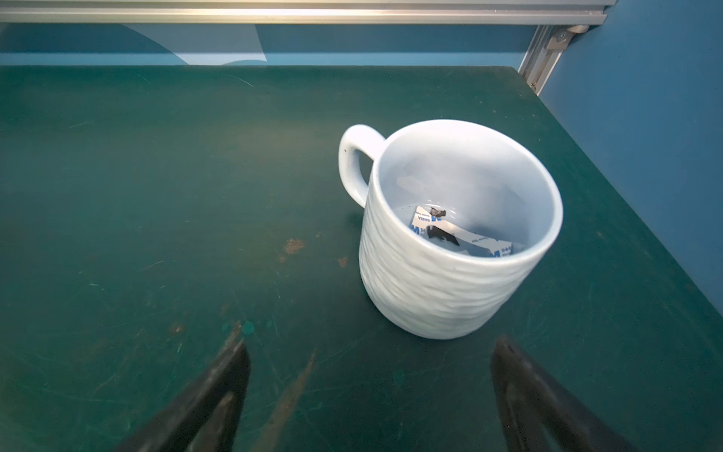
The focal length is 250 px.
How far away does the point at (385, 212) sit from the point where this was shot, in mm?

~113 millimetres

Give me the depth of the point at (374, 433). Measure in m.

~0.133 metres

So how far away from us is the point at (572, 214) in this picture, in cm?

~22.2 centimetres

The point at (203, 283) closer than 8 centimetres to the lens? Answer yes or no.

no

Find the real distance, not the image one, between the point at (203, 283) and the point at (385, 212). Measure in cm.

~14.8 centimetres

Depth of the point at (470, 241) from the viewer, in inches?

~7.2 inches

